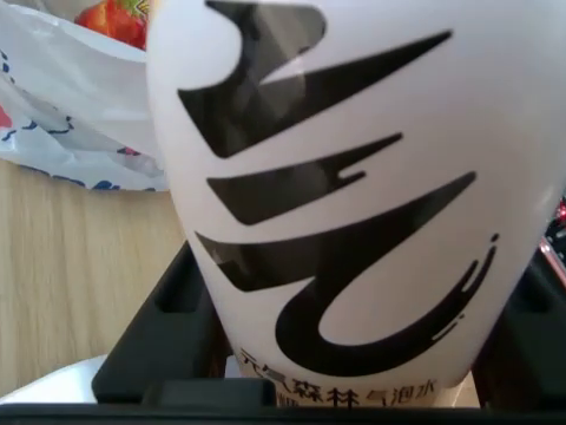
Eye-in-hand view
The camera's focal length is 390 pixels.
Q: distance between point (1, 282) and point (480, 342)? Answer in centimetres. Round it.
About 19 cm

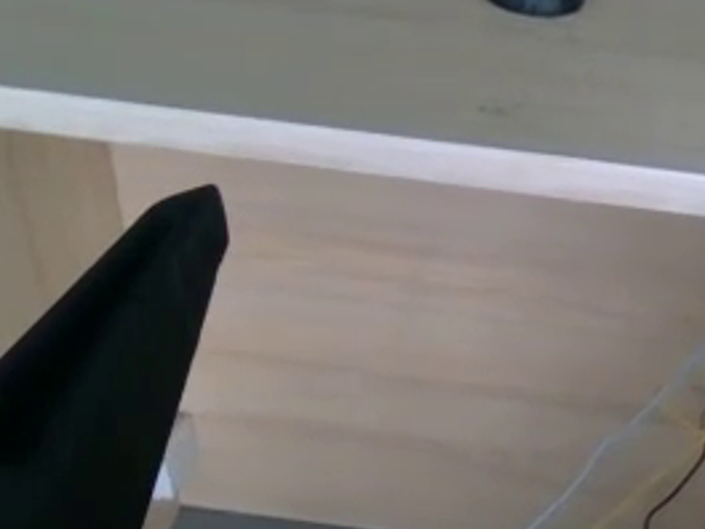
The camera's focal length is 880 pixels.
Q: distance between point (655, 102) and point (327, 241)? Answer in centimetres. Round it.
About 62 cm

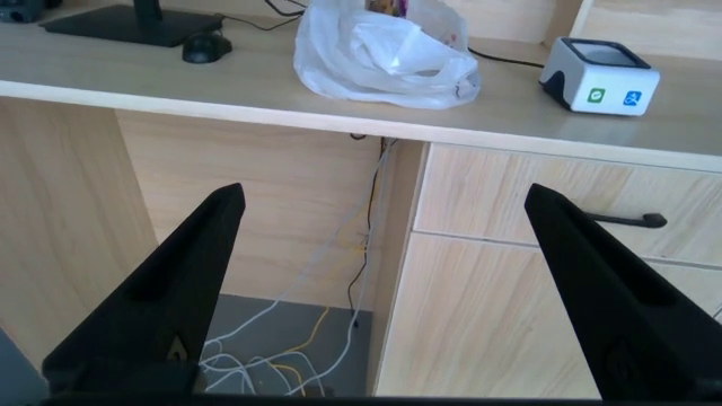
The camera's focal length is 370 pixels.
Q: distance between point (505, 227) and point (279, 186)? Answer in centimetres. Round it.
About 68 cm

